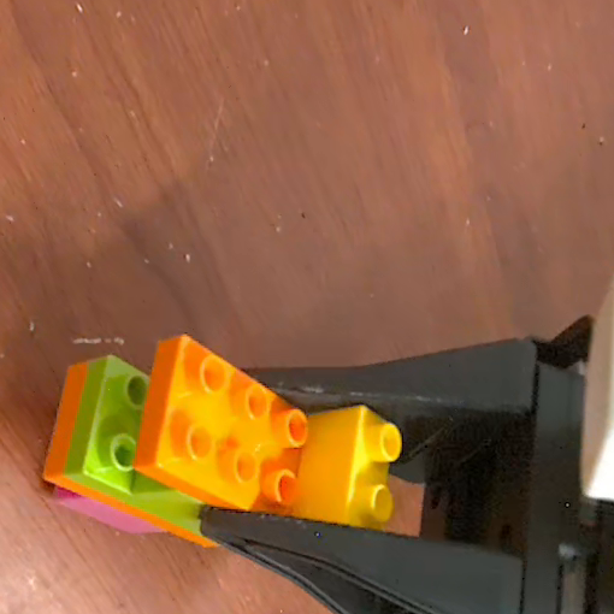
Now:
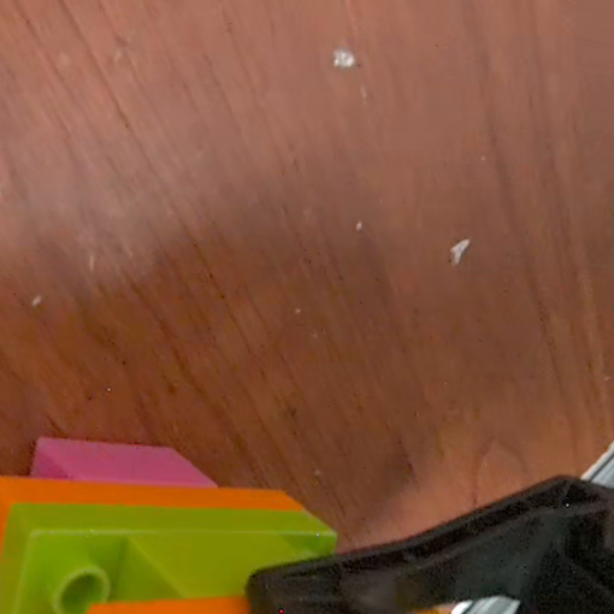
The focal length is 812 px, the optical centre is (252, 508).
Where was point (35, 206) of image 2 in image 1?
out of view
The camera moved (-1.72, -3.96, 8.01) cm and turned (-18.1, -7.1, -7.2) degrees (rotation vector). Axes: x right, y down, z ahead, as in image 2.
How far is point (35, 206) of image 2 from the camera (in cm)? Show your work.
In image 1: out of view, so can't triangulate
Depth by eye ≈ 14.2 cm
